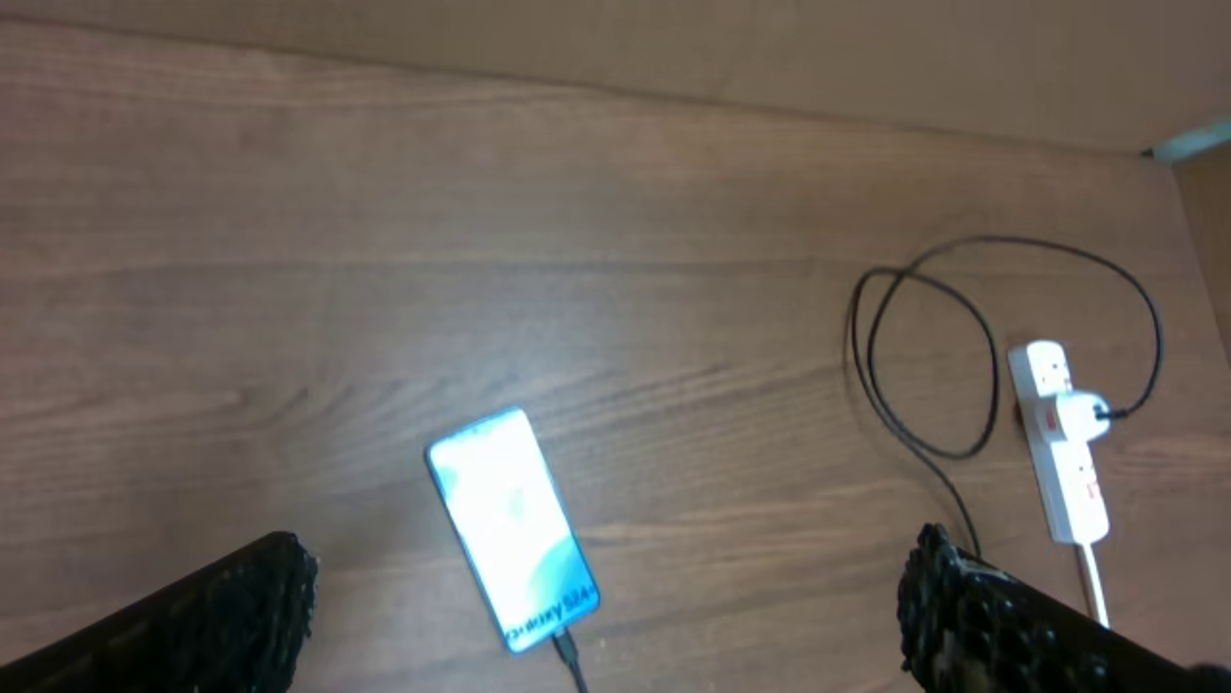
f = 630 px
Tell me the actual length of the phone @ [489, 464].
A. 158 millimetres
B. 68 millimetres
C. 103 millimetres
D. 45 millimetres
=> A
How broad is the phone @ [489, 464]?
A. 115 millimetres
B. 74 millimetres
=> B
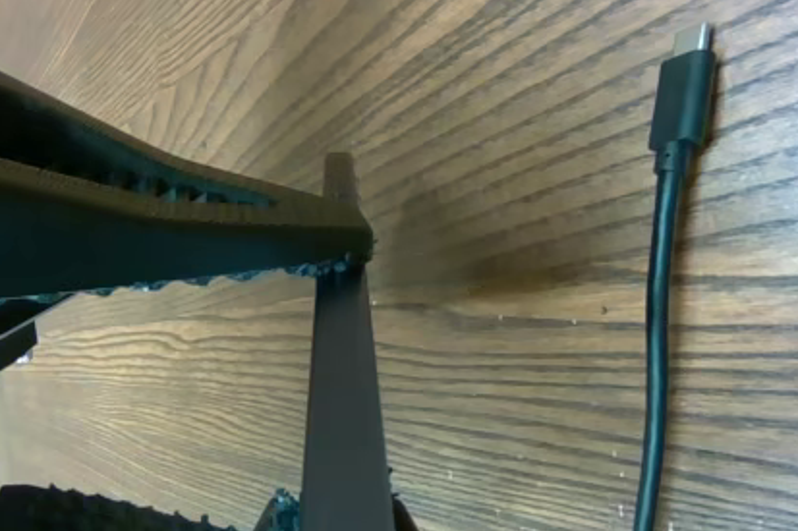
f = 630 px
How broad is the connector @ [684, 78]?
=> 11 millimetres
